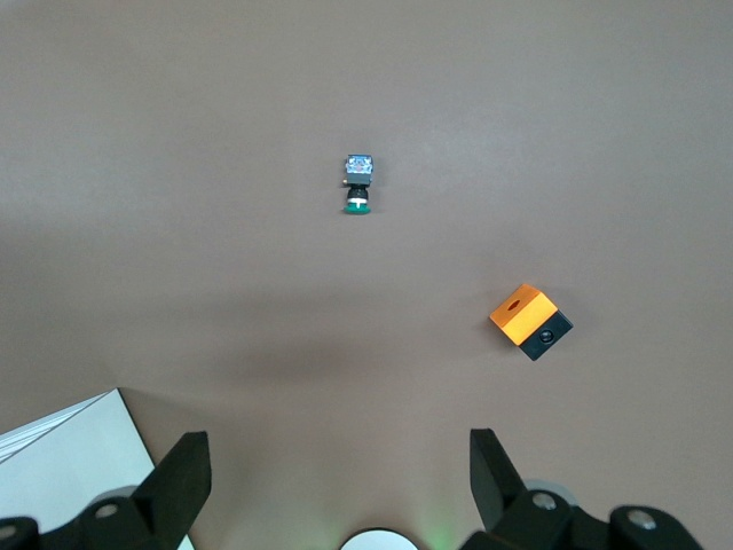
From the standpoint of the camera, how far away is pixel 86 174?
0.647 m

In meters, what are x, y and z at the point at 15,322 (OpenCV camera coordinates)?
(-0.552, 0.071, 0.685)

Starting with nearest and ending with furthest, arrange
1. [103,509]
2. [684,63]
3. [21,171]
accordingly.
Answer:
[103,509], [684,63], [21,171]

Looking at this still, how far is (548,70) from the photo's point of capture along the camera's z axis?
600 millimetres

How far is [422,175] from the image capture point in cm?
62.9

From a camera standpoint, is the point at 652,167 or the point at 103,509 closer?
the point at 103,509

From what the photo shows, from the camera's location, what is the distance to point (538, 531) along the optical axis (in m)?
0.095

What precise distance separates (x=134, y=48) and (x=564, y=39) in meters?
0.594

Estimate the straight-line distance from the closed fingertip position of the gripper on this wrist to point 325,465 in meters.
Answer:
0.594

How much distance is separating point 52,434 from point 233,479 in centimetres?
27.4

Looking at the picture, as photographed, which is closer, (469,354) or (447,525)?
(469,354)

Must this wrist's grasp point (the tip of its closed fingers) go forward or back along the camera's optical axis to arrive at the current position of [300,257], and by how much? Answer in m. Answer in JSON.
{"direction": "forward", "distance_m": 0.490}

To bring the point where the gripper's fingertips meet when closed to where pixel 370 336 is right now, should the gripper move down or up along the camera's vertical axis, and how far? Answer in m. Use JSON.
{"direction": "down", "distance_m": 0.030}

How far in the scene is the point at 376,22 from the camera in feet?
1.967

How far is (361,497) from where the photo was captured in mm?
711

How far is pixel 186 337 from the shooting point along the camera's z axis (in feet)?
2.228

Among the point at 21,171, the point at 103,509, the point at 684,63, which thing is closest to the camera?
the point at 103,509

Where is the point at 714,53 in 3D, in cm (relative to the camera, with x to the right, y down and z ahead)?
(46.1, -29.9, 58.9)

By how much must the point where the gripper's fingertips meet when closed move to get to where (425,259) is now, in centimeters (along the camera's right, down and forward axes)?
(9.2, -8.5, 48.3)

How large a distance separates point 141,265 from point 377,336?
37.1 cm

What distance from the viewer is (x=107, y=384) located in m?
0.696

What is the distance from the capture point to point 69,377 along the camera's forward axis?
27.41 inches

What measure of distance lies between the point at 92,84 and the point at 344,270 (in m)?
0.448

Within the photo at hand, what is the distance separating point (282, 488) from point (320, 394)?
0.575 ft

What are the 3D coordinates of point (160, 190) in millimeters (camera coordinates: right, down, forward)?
(-306, -126, 646)

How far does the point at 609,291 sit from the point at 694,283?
0.121 m

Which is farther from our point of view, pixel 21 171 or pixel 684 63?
pixel 21 171
